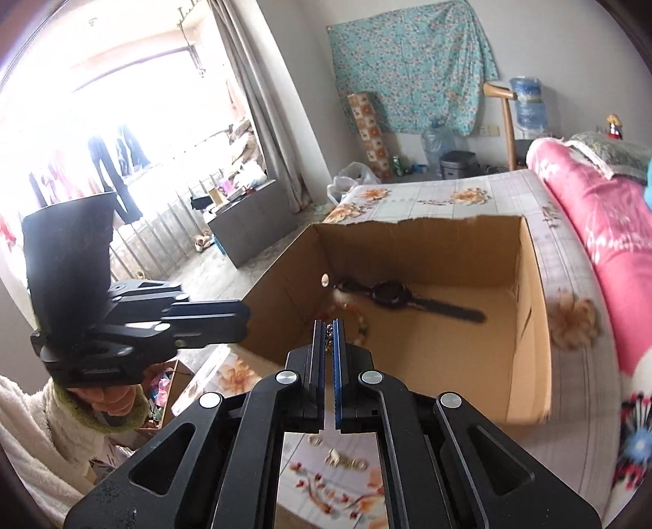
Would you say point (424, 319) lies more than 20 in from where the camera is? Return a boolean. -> false
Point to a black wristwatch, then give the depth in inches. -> (390, 294), 11.4 in
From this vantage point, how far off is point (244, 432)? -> 2.0 in
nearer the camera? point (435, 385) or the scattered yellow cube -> not found
